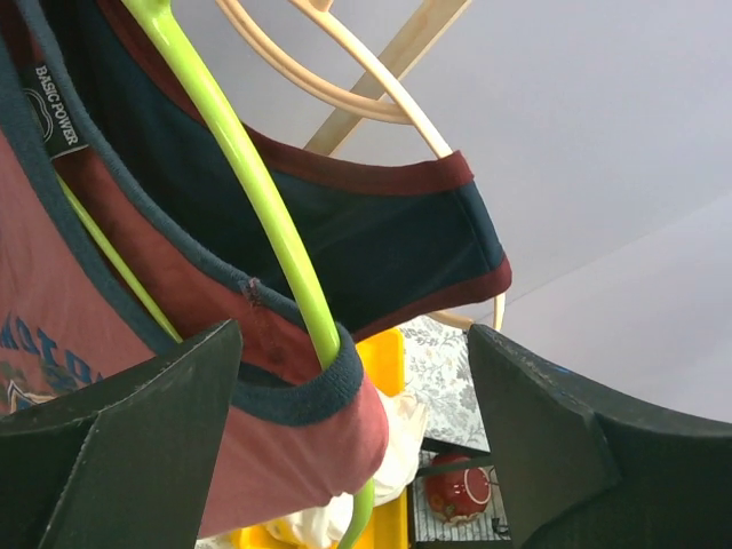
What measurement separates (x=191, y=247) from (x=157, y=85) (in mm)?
102

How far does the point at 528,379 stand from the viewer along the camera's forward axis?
0.095 m

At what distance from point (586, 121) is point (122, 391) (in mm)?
626

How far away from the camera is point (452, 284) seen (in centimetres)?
26.4

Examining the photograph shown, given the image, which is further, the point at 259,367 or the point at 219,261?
the point at 259,367

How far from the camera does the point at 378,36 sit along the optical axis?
440 mm

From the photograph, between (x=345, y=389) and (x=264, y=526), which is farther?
(x=264, y=526)

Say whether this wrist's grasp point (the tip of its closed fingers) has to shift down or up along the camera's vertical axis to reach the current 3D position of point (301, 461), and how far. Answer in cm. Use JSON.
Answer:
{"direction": "down", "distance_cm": 5.9}

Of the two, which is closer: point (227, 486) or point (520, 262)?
point (227, 486)

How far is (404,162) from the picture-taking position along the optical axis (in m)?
0.591

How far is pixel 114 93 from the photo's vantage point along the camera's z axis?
0.755ft

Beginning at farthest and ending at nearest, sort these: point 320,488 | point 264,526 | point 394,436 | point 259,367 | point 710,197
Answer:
point 710,197 → point 394,436 → point 264,526 → point 259,367 → point 320,488

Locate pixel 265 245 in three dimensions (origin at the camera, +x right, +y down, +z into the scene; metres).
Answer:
(-0.055, -0.020, 0.269)

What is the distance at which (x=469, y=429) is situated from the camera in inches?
35.24

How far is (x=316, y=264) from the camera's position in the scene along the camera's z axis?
278mm

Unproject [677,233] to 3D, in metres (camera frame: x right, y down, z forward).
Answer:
(0.551, -0.077, 0.762)

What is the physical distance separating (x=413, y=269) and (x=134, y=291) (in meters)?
0.154

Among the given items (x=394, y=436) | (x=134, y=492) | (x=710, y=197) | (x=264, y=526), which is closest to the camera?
(x=134, y=492)

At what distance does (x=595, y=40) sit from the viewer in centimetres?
47.0

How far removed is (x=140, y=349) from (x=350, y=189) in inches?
5.46

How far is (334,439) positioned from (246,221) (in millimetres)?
139

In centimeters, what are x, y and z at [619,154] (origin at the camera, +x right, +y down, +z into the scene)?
(36.7, -17.3, 62.0)

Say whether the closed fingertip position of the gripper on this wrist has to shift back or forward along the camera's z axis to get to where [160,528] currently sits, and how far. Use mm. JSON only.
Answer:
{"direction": "back", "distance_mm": 61}

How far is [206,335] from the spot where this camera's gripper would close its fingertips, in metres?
0.047

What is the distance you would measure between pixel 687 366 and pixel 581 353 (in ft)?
0.587

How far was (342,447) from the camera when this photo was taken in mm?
170

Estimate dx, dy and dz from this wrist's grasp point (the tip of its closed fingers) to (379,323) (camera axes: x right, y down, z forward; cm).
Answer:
(1.6, 1.2, 15.7)
